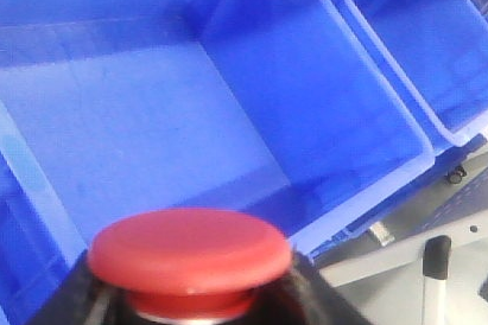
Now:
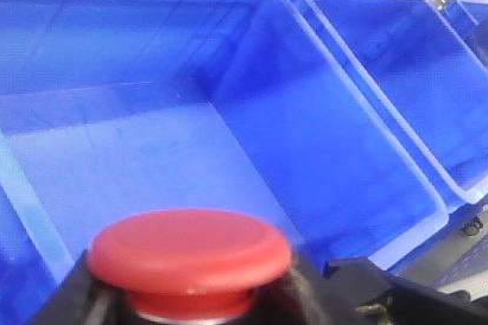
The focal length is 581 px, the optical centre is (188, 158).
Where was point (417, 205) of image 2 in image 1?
[404, 148]
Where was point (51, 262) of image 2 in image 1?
[33, 194]
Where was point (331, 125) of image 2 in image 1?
[322, 65]
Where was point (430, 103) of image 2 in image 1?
[421, 47]
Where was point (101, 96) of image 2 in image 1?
[85, 32]
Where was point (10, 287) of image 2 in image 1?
out of view
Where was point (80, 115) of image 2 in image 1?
[63, 51]
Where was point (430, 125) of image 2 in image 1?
[420, 69]
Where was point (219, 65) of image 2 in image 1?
[208, 3]
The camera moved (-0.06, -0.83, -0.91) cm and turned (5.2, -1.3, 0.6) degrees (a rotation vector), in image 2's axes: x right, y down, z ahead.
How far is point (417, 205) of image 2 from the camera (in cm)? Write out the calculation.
Same point in image 1: (404, 148)
Lens distortion: small
Corrected for the turn = (404, 148) rotated by (-5.2, 1.3, -0.6) degrees = (420, 199)
Shift in y = 199 - 205 = -6 px, too small to triangulate
Depth by eye ~ 59.4 cm
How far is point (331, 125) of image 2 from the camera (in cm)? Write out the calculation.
Same point in image 1: (322, 65)
Lens distortion: small
Corrected for the turn = (322, 65) rotated by (-5.2, 1.3, -0.6) degrees = (334, 117)
Shift in y = 117 - 125 = -8 px, too small to triangulate
Depth by eye ~ 63.8 cm
